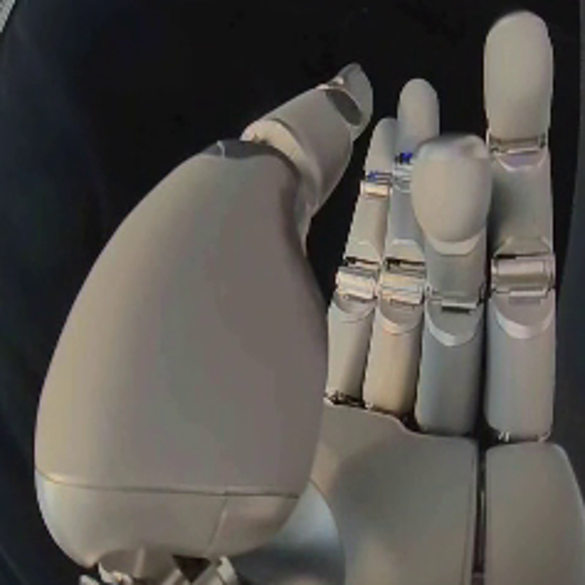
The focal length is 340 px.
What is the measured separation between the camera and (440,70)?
50.7cm

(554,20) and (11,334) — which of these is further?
(11,334)

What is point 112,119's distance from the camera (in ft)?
2.173

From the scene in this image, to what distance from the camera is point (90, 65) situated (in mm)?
681

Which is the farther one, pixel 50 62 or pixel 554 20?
pixel 50 62

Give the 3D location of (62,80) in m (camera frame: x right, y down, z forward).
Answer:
(-0.622, -0.423, 0.704)

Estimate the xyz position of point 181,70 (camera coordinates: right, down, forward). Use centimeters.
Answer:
(-23.8, -36.4, 62.1)

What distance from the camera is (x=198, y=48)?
61.1 centimetres

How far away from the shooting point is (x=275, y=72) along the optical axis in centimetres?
57.6

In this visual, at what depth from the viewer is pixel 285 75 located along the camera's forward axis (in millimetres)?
572

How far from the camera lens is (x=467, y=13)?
487 millimetres

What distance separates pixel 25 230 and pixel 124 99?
40.5 cm

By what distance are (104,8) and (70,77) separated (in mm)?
174

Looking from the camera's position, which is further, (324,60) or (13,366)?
(13,366)

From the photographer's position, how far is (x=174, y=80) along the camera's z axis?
625mm

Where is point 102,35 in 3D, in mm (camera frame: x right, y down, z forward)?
(-494, -499, 673)

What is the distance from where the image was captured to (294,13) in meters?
0.563

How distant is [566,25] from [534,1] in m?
0.076

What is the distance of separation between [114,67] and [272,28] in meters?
0.399

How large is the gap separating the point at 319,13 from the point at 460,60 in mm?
277

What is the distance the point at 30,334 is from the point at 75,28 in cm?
67.2
